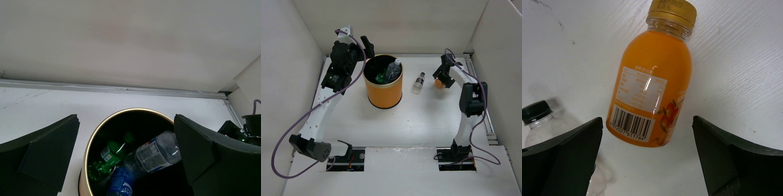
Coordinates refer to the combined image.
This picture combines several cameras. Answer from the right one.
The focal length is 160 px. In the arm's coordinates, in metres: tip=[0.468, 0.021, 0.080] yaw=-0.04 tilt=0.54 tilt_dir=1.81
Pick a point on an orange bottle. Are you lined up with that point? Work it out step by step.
Orange bottle: at (664, 57)
Where the gripper would land: (647, 120)
Gap right in the image ≈ 0.016 m
Gap up in the image ≈ 0.056 m
Image right, in the arm's axes = (cos(yaw), sin(yaw)) = (cos(-0.04), sin(-0.04)) = (0.999, -0.040)
Image up, in the arm's axes = (-sin(yaw), cos(yaw)) = (0.040, 0.999)
Move = gap right × image right + gap up × image up = 0.016 × (0.999, -0.040) + 0.056 × (0.040, 0.999) = (0.018, 0.055) m
Target = tip + move = (0.468, 0.021) + (0.018, 0.055) = (0.486, 0.076) m
Distance to move = √(0.018² + 0.055²) = 0.058 m
Lined up (within 0.02 m)? 0.058 ≥ 0.02, so no
